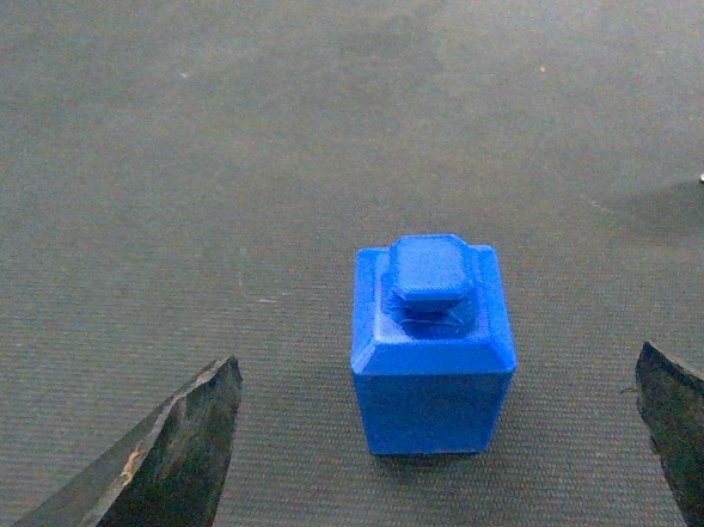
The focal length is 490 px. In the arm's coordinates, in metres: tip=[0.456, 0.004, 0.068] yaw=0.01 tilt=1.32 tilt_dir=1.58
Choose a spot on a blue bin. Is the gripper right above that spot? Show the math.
Blue bin: pixel (432, 348)
Spot straight below the gripper: (426, 522)
Error right in the image ≈ 0.001 m
Error up in the image ≈ 0.022 m
Image right, in the arm's axes = (cos(yaw), sin(yaw)) = (cos(0.01), sin(0.01)) = (1.000, 0.010)
Image up, in the arm's axes = (-sin(yaw), cos(yaw)) = (-0.010, 1.000)
Move = error right × image right + error up × image up = 0.001 × (1.000, 0.010) + 0.022 × (-0.010, 1.000) = (0.001, 0.022) m
Goal = tip + move = (0.456, 0.004) + (0.001, 0.022) = (0.457, 0.026) m
Length of the move = √(0.001² + 0.022²) = 0.022 m
Lined up (within 0.02 m)? 0.022 ≥ 0.02, so no
